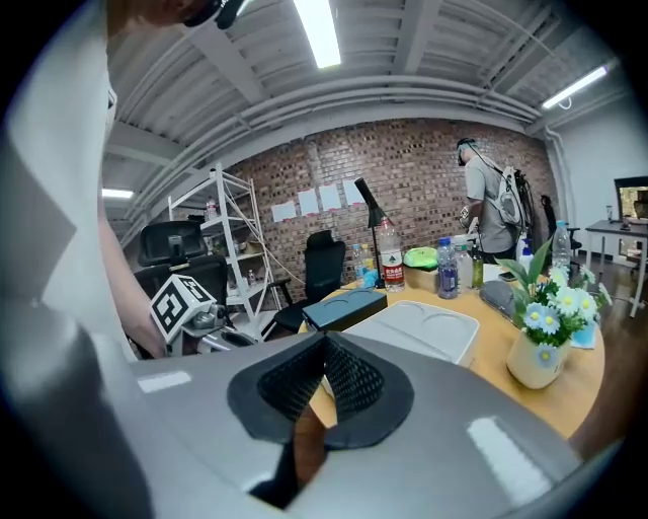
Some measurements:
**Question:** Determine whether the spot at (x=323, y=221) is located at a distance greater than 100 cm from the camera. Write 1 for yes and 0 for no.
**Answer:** 1

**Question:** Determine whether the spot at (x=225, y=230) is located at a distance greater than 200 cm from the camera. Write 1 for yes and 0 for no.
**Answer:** 0

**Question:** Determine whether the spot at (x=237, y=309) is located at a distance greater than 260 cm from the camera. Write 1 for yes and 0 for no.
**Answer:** 0

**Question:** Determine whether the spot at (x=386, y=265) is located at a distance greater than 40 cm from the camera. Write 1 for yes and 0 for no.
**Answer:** 1

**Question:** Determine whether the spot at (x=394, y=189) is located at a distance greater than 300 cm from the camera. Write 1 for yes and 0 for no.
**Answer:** 0

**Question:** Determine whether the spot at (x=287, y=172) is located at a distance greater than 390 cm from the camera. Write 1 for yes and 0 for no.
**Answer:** 0

